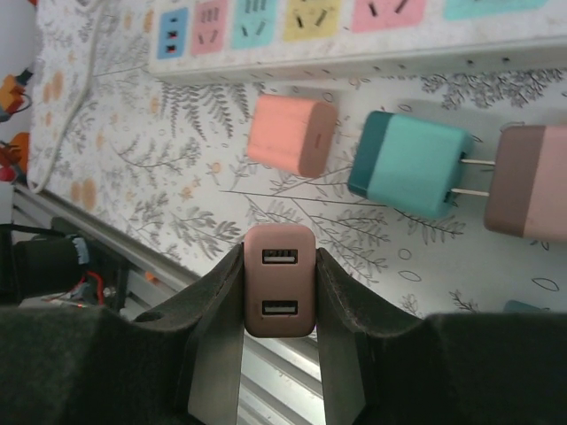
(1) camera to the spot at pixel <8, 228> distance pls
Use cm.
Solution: 36 cm.
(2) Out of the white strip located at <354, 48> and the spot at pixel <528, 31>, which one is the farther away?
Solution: The white strip located at <354, 48>.
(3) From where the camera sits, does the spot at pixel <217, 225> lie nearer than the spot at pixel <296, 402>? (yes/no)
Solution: No.
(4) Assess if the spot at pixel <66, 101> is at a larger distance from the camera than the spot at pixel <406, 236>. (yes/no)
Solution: Yes.
